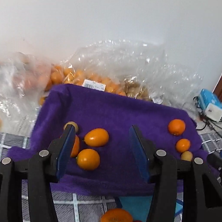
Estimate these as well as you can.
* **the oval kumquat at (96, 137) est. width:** 0.04 metres
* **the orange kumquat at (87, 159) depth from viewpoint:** 0.17 metres
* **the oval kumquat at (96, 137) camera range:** 0.21 metres
